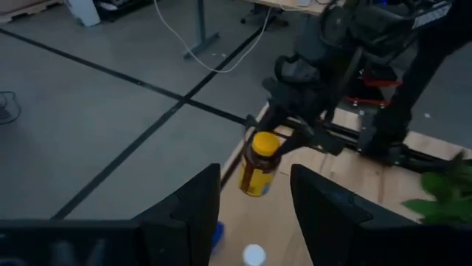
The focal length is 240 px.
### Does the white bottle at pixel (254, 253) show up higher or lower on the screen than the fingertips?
In the photo, the white bottle at pixel (254, 253) appears lower than the fingertips.

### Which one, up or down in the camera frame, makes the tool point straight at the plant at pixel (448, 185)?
Should be down.

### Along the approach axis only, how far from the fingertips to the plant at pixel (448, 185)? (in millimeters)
Around 132 mm to go.

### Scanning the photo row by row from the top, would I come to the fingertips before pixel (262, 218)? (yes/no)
Yes.

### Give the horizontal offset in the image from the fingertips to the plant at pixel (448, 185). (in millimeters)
For the plant at pixel (448, 185): 223 mm right.

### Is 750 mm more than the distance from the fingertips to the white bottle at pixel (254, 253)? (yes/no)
Yes.

